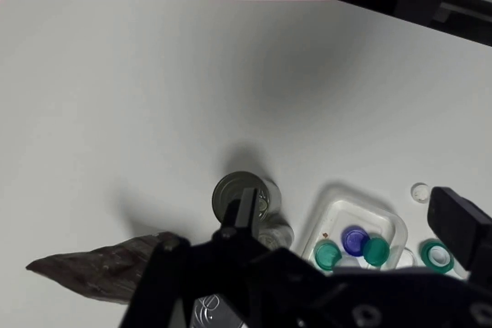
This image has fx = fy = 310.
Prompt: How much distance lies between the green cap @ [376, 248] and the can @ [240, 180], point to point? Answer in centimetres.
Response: 22.0

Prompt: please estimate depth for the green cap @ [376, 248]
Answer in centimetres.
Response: 44.7

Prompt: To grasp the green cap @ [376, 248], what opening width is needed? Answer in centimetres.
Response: 3.8

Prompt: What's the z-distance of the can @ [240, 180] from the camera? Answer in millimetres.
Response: 390

